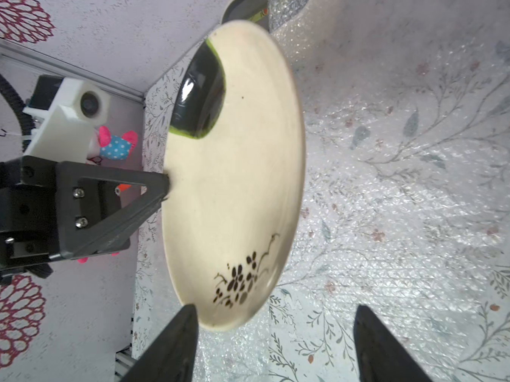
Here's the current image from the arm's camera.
**Question:** In the gripper's own coordinates, how far up or down is the bubble wrap near (418, 42) from its approach axis?
**Answer:** Up: 0.087m.

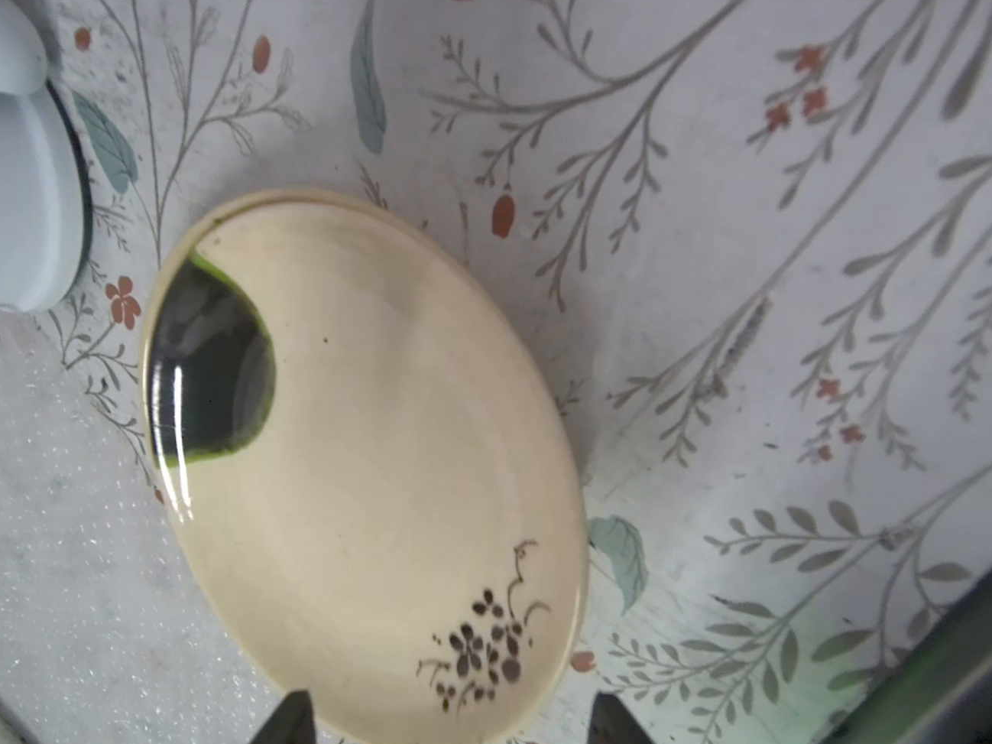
**Question:** In the gripper's own coordinates, how far up or down is the cream round ceramic plate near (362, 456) from its approach axis?
**Answer:** Up: 0.013m.

